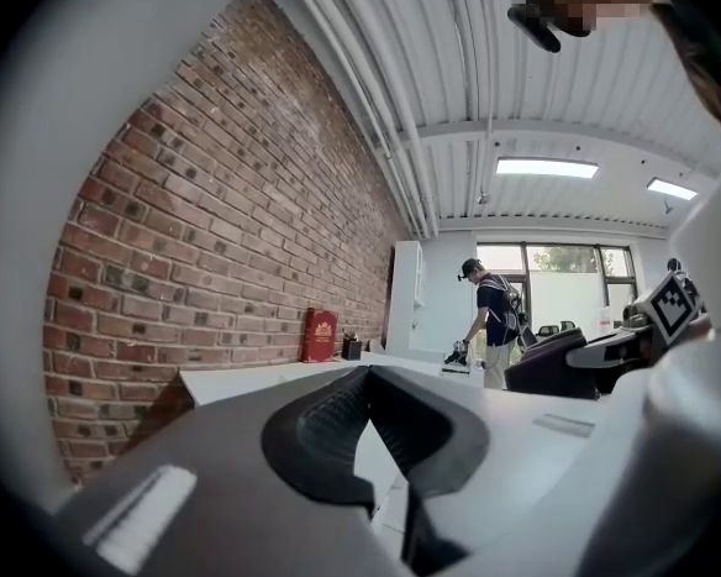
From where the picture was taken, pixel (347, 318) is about 1.32 m away.
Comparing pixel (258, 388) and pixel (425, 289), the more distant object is pixel (425, 289).
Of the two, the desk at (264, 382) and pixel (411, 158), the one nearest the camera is the desk at (264, 382).
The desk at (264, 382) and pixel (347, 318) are 0.80 m apart.
